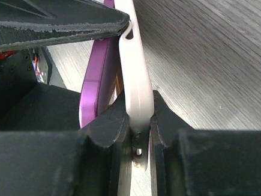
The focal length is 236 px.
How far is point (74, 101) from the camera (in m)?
0.180
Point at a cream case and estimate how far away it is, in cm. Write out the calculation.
Location: (132, 59)
Opposite edges: (122, 67), (146, 64)
Span in pixels = sqrt((146 - 122)^2 + (67 - 64)^2) = 24 px
Real span ≈ 1.1 cm
Depth = focal length * real span / span in pixels = 236 * 1.1 / 24 = 10.8 cm
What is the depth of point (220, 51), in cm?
14.9
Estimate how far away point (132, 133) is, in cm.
10.0
